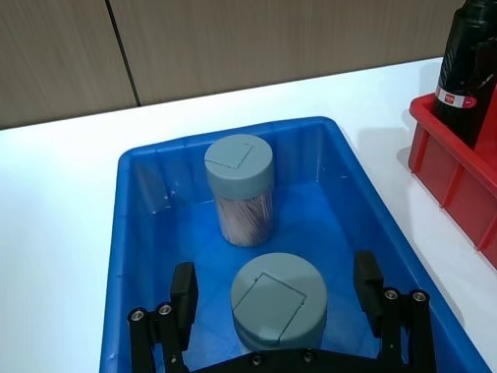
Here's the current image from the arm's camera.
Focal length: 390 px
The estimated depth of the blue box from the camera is 32.8 centimetres.
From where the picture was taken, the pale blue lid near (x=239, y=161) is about 26.7 centimetres away.
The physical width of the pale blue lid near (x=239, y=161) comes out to 4.6 centimetres.
